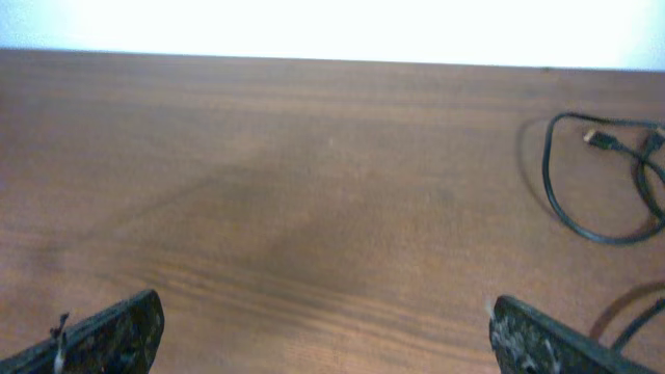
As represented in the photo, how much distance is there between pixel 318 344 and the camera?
0.893 ft

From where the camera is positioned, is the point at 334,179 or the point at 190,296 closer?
the point at 190,296

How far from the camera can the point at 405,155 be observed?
398 millimetres

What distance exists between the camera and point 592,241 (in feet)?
1.000

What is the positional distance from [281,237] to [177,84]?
14.34 inches

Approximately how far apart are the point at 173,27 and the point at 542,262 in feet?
2.119

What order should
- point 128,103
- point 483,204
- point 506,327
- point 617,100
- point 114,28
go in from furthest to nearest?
point 114,28
point 128,103
point 617,100
point 483,204
point 506,327

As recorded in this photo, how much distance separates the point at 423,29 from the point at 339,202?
0.301m

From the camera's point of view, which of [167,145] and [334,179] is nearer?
[334,179]

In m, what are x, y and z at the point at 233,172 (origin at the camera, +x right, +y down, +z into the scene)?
(-0.116, -0.016, 0.408)

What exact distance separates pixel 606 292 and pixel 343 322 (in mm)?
219

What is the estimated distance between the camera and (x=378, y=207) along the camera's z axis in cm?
35.4

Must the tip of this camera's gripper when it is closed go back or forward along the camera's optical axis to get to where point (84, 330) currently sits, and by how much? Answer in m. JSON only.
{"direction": "back", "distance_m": 0.027}

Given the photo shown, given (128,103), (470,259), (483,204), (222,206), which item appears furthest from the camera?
(128,103)

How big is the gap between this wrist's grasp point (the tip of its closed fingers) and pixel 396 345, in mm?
201

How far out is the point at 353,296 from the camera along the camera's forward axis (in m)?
0.295

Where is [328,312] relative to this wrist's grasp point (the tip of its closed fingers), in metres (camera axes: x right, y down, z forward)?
(0.000, 0.073, 0.193)

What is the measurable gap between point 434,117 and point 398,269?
0.725 ft

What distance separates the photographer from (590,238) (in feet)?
1.001

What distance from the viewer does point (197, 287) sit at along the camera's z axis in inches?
12.42

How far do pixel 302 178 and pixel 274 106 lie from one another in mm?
151

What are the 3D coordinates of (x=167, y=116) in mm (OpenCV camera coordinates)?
(-239, -103, 495)

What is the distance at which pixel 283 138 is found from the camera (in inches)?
17.28

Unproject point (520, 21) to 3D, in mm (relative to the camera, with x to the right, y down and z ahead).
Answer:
(255, -221, 447)

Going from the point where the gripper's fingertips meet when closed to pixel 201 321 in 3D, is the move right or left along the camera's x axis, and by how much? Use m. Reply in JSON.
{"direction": "left", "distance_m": 0.112}

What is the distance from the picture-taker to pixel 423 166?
1.261 feet

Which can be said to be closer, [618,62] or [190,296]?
[190,296]
